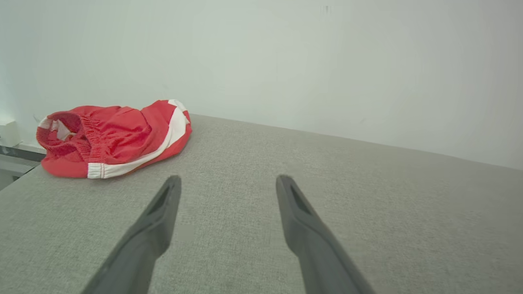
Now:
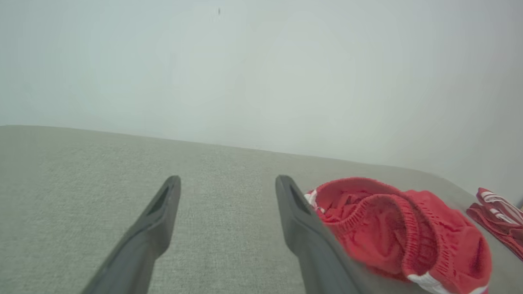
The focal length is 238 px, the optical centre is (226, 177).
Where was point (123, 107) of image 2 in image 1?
[232, 98]
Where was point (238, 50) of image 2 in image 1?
[346, 42]
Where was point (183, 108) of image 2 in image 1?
[285, 100]
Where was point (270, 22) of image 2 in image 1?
[383, 13]
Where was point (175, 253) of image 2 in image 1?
hidden
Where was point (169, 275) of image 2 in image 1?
hidden
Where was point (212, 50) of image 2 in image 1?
[320, 44]
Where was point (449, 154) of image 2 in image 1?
out of view
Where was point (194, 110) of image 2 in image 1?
[296, 102]
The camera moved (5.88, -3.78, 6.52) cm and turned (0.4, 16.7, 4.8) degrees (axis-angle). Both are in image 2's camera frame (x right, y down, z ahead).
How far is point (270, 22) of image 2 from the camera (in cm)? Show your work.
In image 1: (383, 13)
Lens distortion: too large to triangulate
Estimated depth ≈ 52.5 cm
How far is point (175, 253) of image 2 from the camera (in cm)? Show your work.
In image 1: hidden, so can't triangulate
Estimated depth ≈ 21.9 cm
